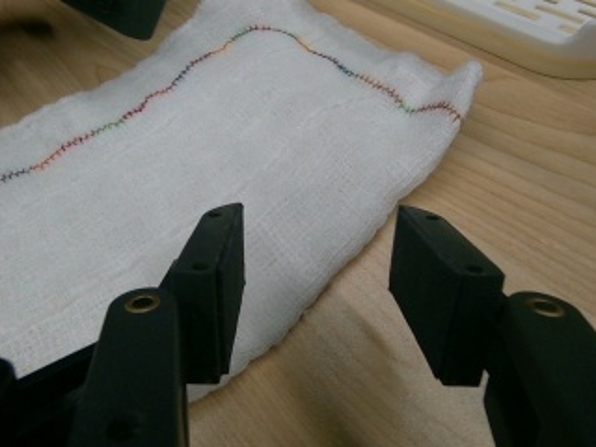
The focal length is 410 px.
| viewer distance to the cloth @ (200, 140) | 16.4 centimeters |
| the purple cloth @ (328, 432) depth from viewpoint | no purple cloth visible |
| the surface at (449, 284) observed depth | 7.2 centimeters |
